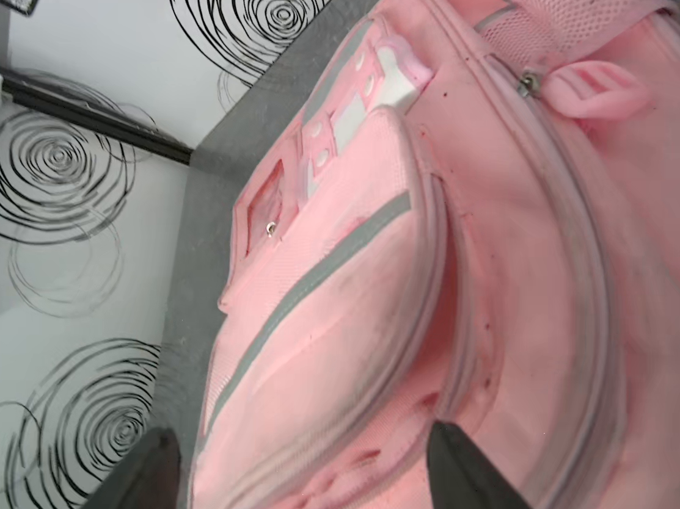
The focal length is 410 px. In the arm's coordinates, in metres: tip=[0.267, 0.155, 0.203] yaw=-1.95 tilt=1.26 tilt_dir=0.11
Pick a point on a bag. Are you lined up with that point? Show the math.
Bag: pixel (543, 249)
Going straight down, the gripper lands at: (639, 452)
Error right in the image ≈ 0.032 m (measured in the arm's xy plane; from this camera angle, the point appears left of the landing spot)
Error up in the image ≈ 0.056 m
Image right, in the arm's axes = (cos(yaw), sin(yaw)) = (cos(-1.95), sin(-1.95)) = (-0.370, -0.929)
Image up, in the arm's axes = (-sin(yaw), cos(yaw)) = (0.929, -0.370)
Move = error right × image right + error up × image up = 0.032 × (-0.370, -0.929) + 0.056 × (0.929, -0.370) = (0.040, -0.050) m
New position = tip + move = (0.267, 0.155) + (0.040, -0.050) = (0.307, 0.105) m
Length of the move = √(0.040² + (-0.050)²) = 0.064 m
Lined up (within 0.02 m)? 0.064 ≥ 0.02, so no
